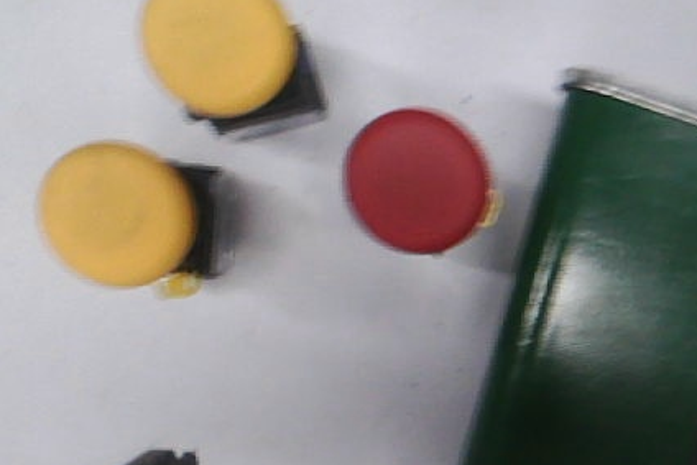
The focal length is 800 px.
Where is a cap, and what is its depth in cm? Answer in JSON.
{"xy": [418, 178], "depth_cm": 20.8}
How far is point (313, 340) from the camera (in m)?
0.285
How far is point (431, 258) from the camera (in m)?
0.285
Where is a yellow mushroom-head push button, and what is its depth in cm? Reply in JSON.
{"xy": [221, 40], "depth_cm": 20.4}
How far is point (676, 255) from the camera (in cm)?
21.9
